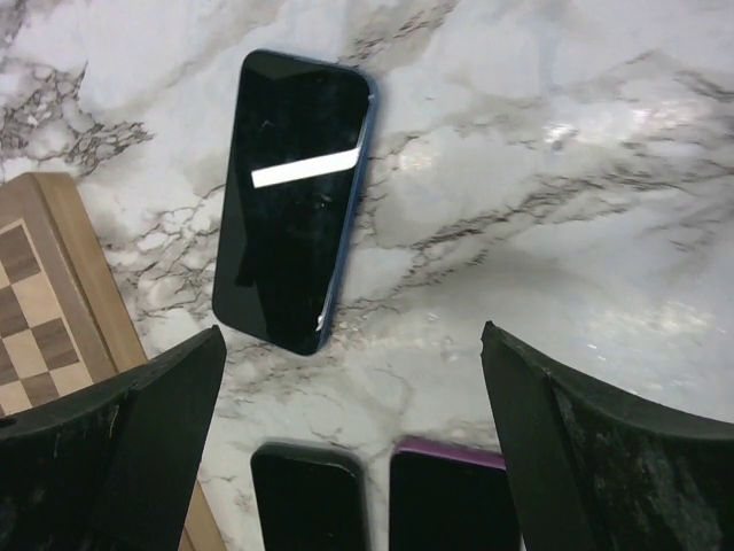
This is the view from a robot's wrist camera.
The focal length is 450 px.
Can you tell how far the spot at 607,442 is from the camera?
Answer:
I'd estimate 6.9 cm.
How much distance separates the camera from the spot at 452,269?
Answer:
Somewhere near 21.6 cm.
Which is the more faraway one, the spot at 465,304 or the spot at 164,383?
Answer:
The spot at 465,304, it's more distant.
